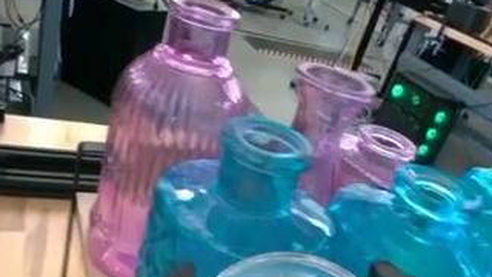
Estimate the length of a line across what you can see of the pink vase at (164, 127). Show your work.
Physical span ≈ 13.0 cm
Edge pixels: (88, 245), (238, 14)
Span in the image = √((238 - 88)² + (245 - 14)²) = 275 px
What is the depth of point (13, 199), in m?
0.508
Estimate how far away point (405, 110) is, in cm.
325.9
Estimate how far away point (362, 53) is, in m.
3.928
